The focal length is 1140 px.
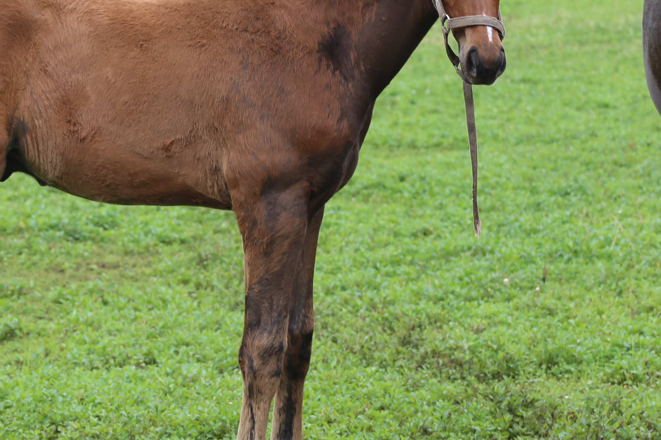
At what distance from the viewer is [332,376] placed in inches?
250

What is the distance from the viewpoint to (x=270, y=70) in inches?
177

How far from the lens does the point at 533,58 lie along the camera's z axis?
15369 mm

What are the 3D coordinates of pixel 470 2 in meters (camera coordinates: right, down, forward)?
(0.51, -0.79, 4.18)

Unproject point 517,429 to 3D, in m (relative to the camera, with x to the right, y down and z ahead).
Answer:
(0.92, 1.03, 5.71)

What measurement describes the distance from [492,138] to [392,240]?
341 centimetres

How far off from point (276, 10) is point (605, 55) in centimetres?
1152

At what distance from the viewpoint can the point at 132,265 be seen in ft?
27.4

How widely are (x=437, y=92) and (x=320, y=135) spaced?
9674mm

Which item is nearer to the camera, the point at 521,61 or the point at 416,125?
the point at 416,125

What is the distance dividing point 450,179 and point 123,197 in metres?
5.96

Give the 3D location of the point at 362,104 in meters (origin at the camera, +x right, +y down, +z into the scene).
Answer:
(0.13, -0.47, 4.59)

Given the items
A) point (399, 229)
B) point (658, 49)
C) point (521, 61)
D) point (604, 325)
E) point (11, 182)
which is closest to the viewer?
point (658, 49)

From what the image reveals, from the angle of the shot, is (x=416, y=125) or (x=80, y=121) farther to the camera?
(x=416, y=125)

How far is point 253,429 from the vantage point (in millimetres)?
4465

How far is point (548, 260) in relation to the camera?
8218mm

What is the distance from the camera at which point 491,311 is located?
23.8 ft

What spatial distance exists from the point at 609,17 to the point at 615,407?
12.6 metres

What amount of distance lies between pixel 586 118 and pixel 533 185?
269 centimetres

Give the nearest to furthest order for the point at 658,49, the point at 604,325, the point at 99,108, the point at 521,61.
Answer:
the point at 99,108, the point at 658,49, the point at 604,325, the point at 521,61

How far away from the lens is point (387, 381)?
6.29 meters

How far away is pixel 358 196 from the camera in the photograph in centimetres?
1004

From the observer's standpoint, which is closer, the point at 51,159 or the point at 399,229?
the point at 51,159
